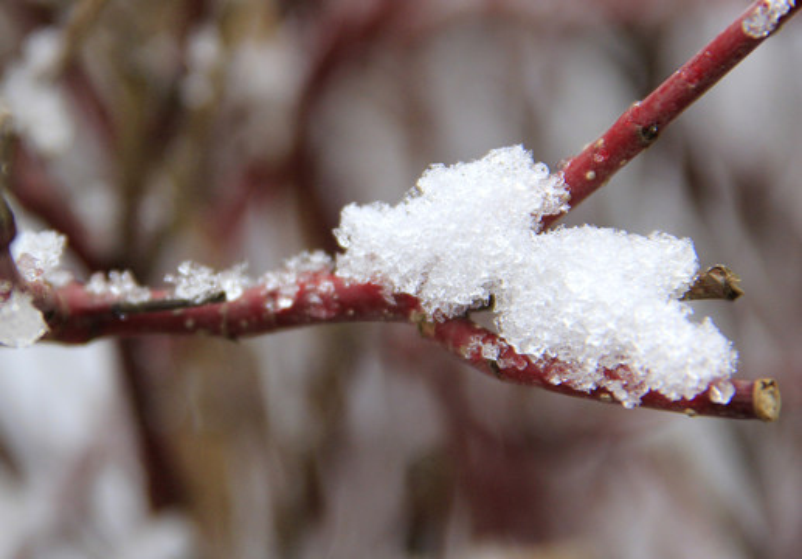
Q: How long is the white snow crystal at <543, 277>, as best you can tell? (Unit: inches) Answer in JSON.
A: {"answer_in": 2.4}
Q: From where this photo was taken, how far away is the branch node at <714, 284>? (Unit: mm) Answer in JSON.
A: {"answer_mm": 132}
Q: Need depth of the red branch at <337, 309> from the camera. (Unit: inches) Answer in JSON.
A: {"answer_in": 5.7}
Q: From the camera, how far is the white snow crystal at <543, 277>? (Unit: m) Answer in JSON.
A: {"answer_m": 0.142}
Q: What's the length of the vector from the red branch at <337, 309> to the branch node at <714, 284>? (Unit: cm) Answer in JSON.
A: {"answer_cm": 5.4}
